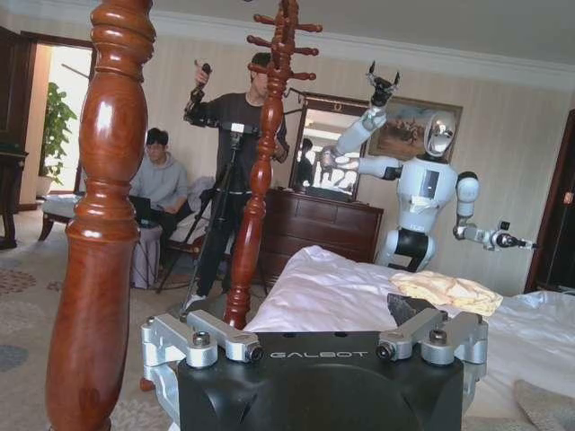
Q: Tell me by how much pixel (x=489, y=194) is farther from the camera than pixel (x=37, y=320). I need it in meters. No need to be exact.
A: 1.6
Q: Which has more distance from the camera: pixel (x=105, y=254) or pixel (x=477, y=53)?
A: pixel (x=477, y=53)
Q: Can you tell how far pixel (x=347, y=115) is from the camera? I need it in meters. No need to be exact.
A: 3.6
Q: how far away is pixel (x=101, y=29) from the camera in this shot
I need it in meters. No need to be exact.
A: 0.4
